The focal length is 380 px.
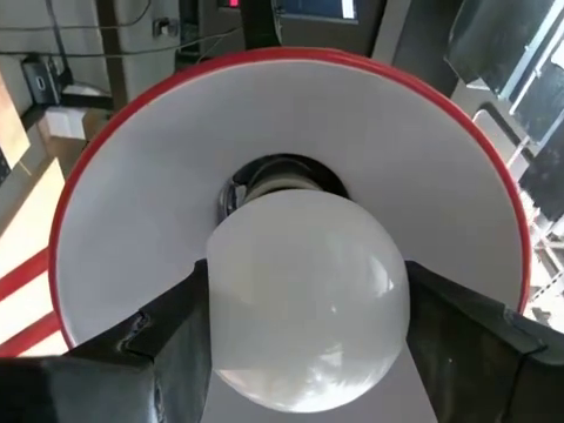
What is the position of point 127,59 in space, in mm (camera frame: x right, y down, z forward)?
(-349, -344, 848)

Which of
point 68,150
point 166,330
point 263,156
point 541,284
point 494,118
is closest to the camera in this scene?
point 166,330

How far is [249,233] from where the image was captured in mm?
90

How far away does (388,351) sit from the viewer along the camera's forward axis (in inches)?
3.47

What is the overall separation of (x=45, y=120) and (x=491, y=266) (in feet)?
9.058

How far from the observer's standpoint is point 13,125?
29.27 inches

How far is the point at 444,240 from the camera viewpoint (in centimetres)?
11.6

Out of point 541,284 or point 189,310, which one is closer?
point 189,310

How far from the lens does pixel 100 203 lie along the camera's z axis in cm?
10.1

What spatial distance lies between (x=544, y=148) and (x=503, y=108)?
49.21 inches

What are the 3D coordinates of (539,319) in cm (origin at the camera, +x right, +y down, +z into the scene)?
(153.9, 64.2, 227.0)

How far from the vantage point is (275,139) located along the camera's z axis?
111 mm

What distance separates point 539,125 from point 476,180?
2466 mm

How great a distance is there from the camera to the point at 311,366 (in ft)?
0.276

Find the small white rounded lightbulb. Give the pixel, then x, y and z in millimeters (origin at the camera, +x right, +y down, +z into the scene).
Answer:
[307,299], at (6, 19, 84)

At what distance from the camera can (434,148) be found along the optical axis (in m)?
0.101

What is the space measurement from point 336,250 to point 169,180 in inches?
2.10

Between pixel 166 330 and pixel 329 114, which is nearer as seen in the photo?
pixel 166 330

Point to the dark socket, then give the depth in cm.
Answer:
(281, 178), 11.6 cm
